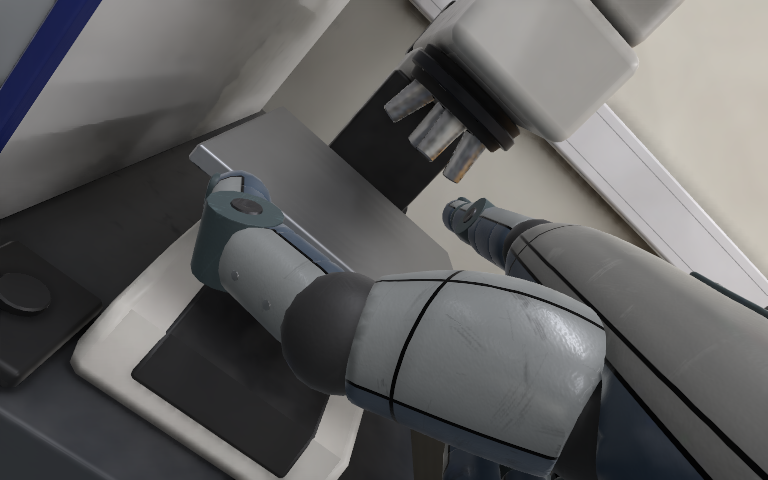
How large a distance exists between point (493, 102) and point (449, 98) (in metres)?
0.031

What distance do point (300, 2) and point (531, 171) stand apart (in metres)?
0.757

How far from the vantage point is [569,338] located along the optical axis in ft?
0.251

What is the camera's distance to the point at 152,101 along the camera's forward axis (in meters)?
0.439

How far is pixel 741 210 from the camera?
126.3 cm

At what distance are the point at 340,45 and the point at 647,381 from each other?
116.8 cm

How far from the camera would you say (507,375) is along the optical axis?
0.246 ft

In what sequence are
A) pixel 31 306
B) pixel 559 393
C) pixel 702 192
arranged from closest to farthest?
pixel 559 393
pixel 31 306
pixel 702 192

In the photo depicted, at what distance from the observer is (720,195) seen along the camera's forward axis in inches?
49.22

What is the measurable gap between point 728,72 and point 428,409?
138.3 centimetres

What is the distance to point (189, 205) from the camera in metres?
0.563

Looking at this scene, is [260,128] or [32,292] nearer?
[32,292]

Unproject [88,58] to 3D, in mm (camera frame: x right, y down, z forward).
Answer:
(-167, -102, 289)

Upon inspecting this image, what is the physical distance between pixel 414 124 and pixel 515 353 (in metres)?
0.460

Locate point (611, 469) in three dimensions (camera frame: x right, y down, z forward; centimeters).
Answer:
(2.9, 3.0, 6.6)

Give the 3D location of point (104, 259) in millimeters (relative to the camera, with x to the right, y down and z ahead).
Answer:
(-218, 15, 400)

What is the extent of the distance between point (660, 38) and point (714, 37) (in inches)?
4.68

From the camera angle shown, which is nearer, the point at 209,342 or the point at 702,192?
the point at 209,342

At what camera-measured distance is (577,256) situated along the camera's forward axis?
0.099m

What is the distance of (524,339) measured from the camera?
76 millimetres

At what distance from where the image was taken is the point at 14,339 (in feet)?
0.912

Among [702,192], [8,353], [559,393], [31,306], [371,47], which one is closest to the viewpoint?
[559,393]
